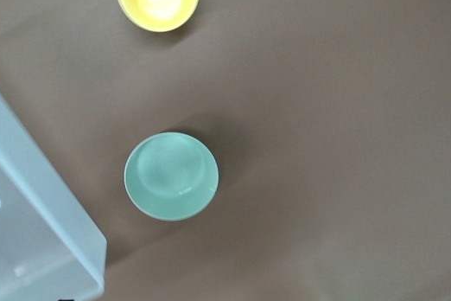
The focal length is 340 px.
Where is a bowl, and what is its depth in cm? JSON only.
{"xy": [172, 176], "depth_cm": 46.0}
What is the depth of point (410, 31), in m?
0.420
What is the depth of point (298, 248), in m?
0.529
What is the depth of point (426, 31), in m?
0.421
